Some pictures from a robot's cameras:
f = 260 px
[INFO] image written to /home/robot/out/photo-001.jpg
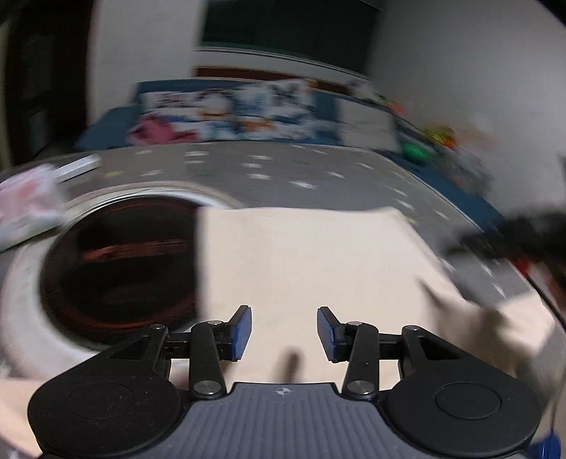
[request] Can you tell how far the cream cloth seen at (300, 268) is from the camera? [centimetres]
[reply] 25.8cm
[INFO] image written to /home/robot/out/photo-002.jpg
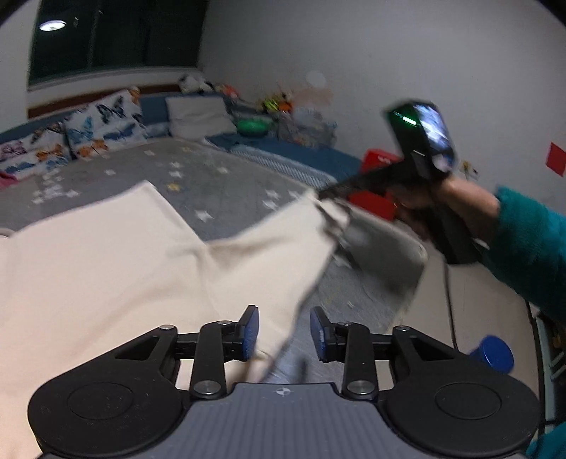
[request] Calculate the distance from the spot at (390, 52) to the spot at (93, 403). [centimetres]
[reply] 223.3cm
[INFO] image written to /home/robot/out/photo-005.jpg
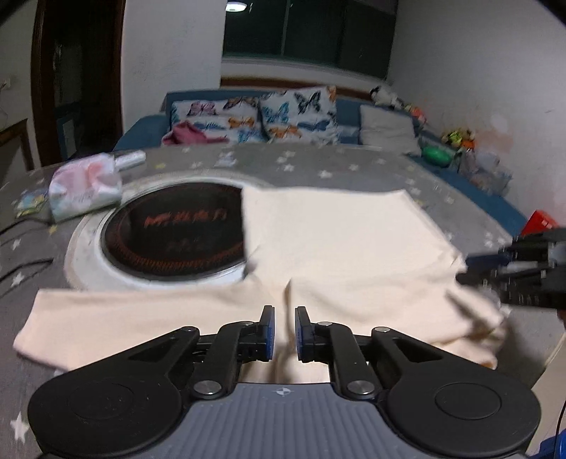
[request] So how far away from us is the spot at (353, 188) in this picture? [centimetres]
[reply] 45.1cm
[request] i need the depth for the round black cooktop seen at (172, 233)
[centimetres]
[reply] 30.2cm
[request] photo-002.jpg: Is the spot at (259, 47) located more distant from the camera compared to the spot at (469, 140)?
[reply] yes
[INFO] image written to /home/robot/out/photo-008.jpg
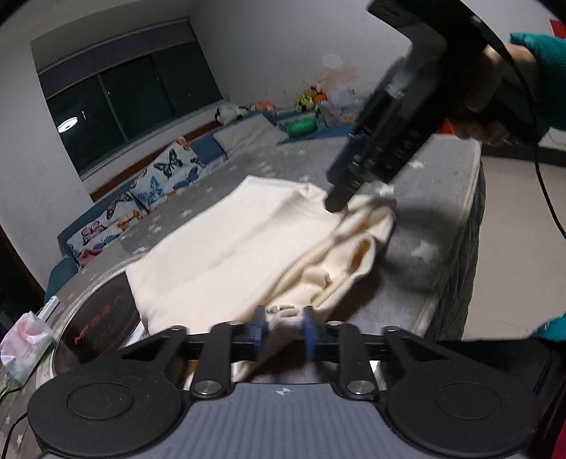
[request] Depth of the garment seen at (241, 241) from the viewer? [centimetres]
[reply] 27.2cm
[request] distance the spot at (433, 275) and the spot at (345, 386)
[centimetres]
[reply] 14.5cm
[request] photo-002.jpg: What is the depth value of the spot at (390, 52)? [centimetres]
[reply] 144.9cm
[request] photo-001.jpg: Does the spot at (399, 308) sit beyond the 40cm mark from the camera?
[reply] no
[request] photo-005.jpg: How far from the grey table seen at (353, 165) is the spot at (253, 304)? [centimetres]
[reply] 45.7cm
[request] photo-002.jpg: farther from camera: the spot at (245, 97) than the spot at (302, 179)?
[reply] yes
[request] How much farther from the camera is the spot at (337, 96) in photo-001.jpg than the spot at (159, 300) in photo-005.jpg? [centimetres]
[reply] 168.8cm
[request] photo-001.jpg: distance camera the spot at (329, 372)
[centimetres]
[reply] 17.1cm
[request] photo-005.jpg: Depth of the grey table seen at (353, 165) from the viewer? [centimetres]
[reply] 56.0cm
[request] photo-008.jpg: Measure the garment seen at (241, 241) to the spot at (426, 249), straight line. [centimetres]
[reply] 18.0cm
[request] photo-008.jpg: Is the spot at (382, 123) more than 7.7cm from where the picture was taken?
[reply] yes
